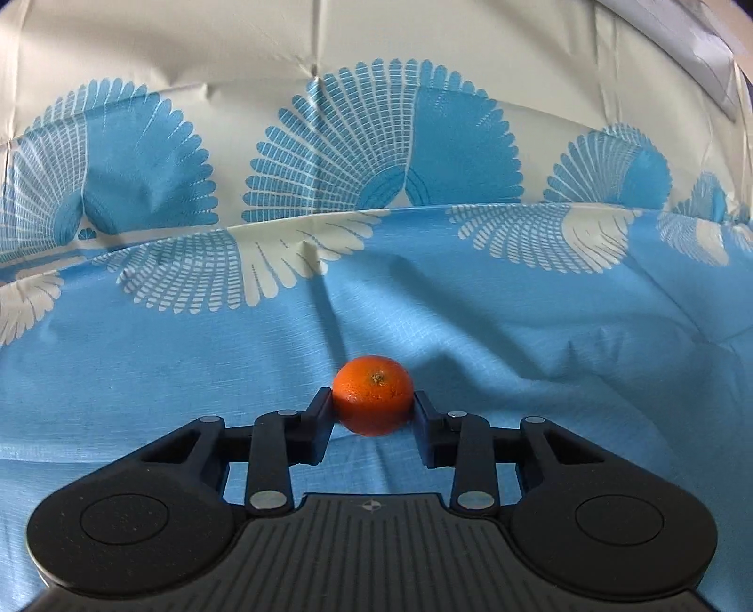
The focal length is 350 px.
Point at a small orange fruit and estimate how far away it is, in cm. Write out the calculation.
Position in the image: (372, 390)
Opposite edges: (332, 395), (412, 395)
Span in pixels = 412 - 332 = 80 px
True span ≈ 3.0 cm
Distance = focal length × true span / span in pixels = 350 × 3.0 / 80 = 13.1 cm
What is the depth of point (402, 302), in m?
0.219
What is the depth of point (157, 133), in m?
0.224
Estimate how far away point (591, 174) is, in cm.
32.8
